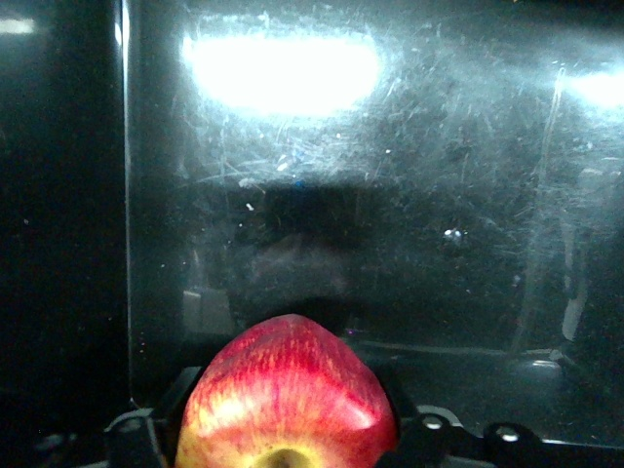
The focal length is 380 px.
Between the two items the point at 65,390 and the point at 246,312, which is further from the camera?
the point at 246,312

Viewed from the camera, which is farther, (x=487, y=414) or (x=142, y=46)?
(x=487, y=414)

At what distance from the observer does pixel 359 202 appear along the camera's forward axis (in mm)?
171

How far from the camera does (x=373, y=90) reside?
0.519 ft

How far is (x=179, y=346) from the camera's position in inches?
7.36

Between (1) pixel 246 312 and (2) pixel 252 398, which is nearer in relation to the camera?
(2) pixel 252 398

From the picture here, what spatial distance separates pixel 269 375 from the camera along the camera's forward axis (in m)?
0.120

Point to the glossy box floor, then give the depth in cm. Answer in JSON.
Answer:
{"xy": [389, 195], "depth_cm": 17.1}

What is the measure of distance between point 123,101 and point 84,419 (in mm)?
134

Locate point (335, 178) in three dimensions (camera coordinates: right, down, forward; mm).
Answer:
(9, -26, 168)

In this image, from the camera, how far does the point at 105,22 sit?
143mm

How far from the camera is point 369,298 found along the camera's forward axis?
0.599ft

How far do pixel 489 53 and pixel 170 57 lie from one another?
132 mm

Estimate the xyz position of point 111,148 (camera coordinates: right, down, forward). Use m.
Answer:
(-0.084, -0.037, 0.154)

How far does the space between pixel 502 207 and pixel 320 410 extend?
12.3 cm

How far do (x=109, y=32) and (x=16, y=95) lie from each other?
54 mm

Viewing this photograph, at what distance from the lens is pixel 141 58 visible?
0.506ft

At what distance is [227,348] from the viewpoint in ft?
0.475

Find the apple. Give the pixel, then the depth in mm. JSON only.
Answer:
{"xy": [287, 375], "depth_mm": 120}
